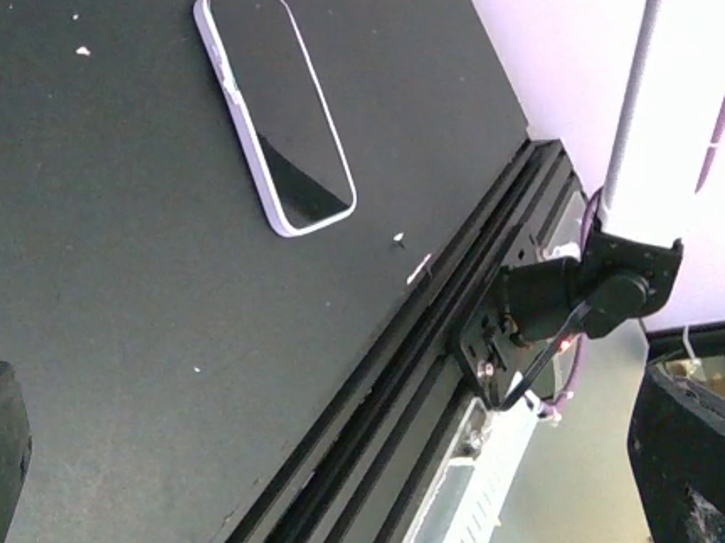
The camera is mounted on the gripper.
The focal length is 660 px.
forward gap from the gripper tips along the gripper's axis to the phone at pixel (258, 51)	0.321 m
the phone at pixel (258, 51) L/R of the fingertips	Left
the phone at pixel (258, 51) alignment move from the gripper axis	0.046 m to the left and 0.029 m down
